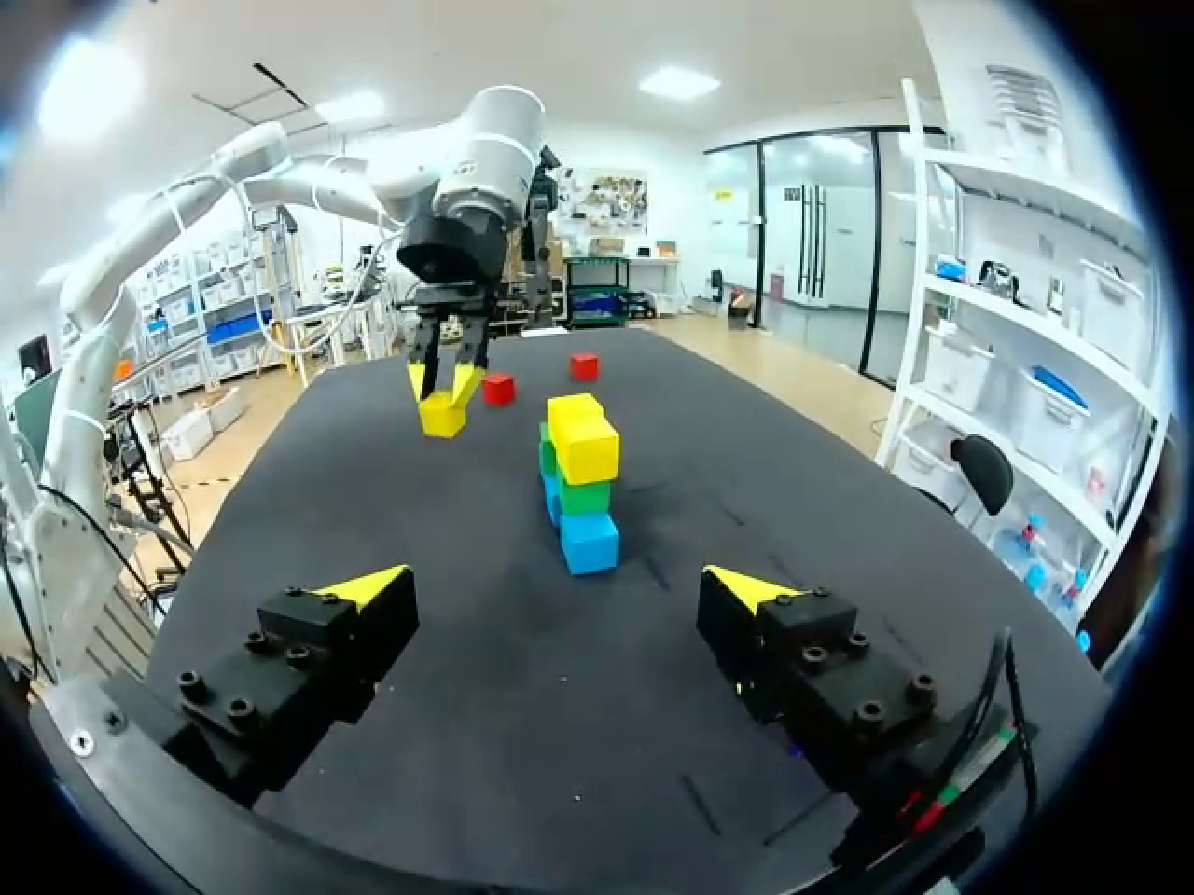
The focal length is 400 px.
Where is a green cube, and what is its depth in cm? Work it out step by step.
Position in the image: (579, 498)
Edge pixels: (562, 495), (610, 495)
Apparent size = 610 - 562 = 48 px
Actual size ≈ 3.1 cm
Depth = focal length * actual size / apparent size = 400 * 3.1 / 48 = 25.8 cm
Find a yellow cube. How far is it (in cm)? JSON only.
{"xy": [441, 418], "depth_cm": 32.8}
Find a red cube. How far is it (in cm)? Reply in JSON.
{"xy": [586, 364], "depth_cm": 54.5}
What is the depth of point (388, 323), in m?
3.393
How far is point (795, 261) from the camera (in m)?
3.344
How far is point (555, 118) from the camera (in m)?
3.406
